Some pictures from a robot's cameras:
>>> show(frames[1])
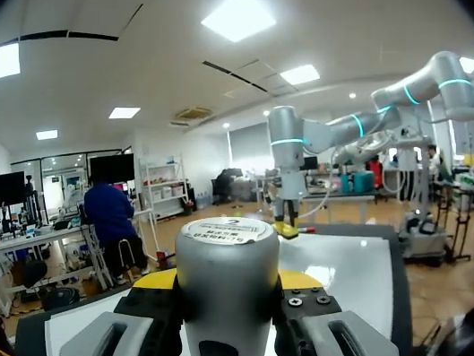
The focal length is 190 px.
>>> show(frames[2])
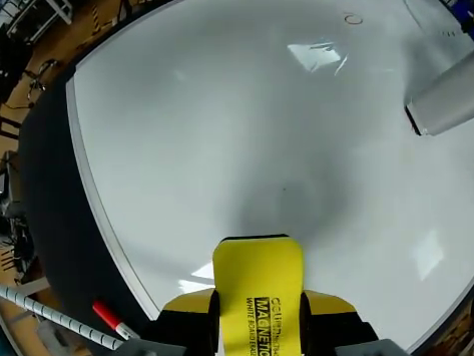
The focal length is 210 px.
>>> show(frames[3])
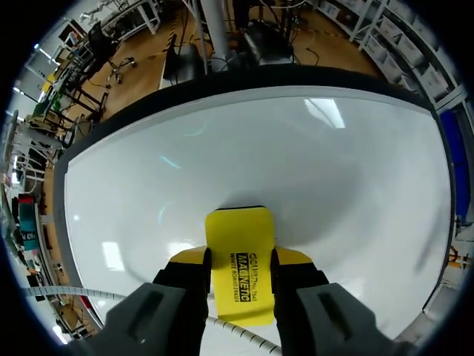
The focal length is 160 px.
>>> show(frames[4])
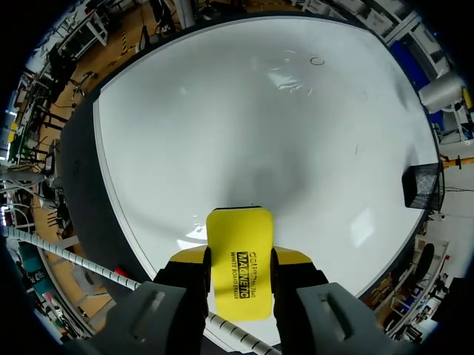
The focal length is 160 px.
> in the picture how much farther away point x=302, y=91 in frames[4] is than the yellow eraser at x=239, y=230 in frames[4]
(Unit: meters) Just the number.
0.08
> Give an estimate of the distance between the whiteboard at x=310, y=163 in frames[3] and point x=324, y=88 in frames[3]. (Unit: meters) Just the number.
0.10
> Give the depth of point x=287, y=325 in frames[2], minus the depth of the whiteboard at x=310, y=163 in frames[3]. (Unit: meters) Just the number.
-0.05
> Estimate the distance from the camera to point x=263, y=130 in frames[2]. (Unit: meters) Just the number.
0.18
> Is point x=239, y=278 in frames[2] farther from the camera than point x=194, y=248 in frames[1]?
Yes.
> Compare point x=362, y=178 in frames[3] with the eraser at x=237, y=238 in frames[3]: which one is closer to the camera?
eraser at x=237, y=238 in frames[3]
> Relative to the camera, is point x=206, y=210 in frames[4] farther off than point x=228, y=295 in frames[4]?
Yes.
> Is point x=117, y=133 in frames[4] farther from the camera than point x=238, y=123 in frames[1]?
No.
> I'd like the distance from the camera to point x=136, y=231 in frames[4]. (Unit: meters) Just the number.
0.17
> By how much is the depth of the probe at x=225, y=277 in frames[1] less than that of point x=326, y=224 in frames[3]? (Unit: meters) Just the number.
0.06
